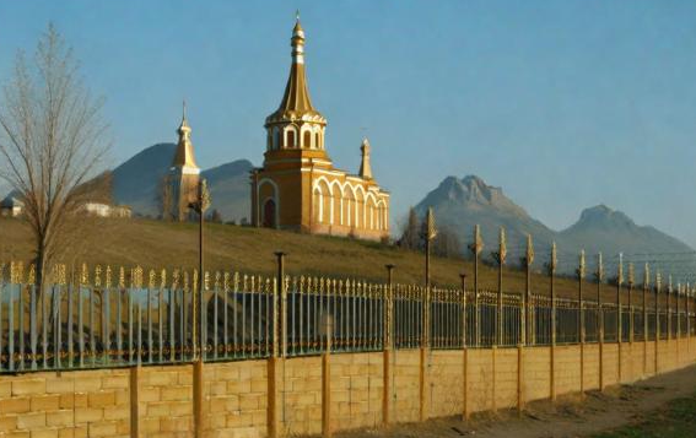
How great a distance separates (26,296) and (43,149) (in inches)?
461

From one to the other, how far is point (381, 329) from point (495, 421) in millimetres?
4051

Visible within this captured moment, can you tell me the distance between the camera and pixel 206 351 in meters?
14.5

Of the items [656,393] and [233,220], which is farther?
[233,220]

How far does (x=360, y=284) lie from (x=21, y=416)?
24.9ft

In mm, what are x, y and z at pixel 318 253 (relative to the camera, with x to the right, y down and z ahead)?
(-1609, 1878, 61477)

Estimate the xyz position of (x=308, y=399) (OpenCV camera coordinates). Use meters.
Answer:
(-0.56, 2.56, 15.97)

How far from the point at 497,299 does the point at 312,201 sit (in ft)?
167

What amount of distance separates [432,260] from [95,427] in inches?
2369

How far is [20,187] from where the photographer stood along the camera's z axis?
24200mm

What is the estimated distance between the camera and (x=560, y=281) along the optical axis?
77781 mm

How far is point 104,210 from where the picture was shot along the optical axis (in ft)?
139

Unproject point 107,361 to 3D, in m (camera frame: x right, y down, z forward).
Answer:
(-2.75, 1.63, 12.87)

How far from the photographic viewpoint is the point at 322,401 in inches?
640

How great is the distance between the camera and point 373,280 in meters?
53.4

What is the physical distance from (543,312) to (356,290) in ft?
31.8

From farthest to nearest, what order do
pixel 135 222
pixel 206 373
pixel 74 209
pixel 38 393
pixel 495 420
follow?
pixel 135 222 > pixel 74 209 > pixel 495 420 > pixel 206 373 > pixel 38 393

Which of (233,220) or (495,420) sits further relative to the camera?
(233,220)

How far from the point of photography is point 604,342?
32.4 meters

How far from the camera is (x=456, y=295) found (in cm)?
2199

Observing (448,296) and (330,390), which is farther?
(448,296)

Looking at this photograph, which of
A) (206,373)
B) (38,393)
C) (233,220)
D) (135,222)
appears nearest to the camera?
(38,393)

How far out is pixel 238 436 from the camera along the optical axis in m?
14.5
